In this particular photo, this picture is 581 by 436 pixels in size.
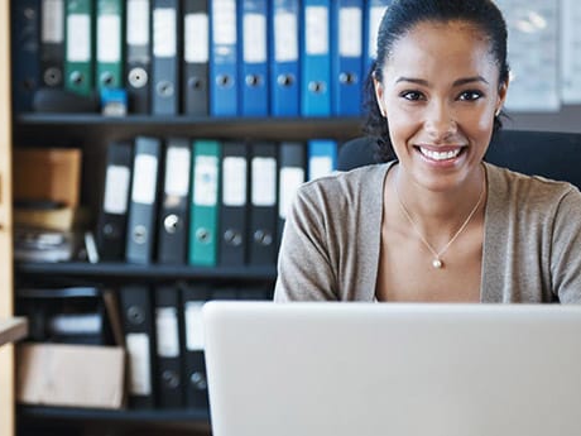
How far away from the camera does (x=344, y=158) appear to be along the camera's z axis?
64.5 inches

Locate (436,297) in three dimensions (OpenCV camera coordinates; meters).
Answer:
(0.20, 0.11, 1.43)

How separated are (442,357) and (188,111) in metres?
2.08

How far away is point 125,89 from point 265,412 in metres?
2.10

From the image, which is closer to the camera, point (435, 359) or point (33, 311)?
point (435, 359)

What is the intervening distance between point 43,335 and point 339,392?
2242mm

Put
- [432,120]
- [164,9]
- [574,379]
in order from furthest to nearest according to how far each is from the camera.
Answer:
[164,9]
[432,120]
[574,379]

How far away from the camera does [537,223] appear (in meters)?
1.42

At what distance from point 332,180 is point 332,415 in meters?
0.77

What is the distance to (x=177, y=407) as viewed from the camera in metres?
2.88

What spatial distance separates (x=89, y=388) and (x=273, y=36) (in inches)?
42.3

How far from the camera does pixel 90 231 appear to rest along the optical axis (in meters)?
3.02

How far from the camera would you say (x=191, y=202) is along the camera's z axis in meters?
2.79

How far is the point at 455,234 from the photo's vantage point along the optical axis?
1454 millimetres

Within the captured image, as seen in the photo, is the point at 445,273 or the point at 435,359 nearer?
the point at 435,359

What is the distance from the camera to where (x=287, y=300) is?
4.51 feet

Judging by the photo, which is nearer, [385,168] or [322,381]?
[322,381]

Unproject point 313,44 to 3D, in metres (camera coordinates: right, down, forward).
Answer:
(0.06, -0.45, 2.70)

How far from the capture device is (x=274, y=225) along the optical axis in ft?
9.10

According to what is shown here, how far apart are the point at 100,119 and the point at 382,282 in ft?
4.96

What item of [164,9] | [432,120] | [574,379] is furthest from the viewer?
[164,9]

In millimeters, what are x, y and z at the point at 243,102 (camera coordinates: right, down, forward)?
(-125, -304, 2752)

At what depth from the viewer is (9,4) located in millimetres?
2763
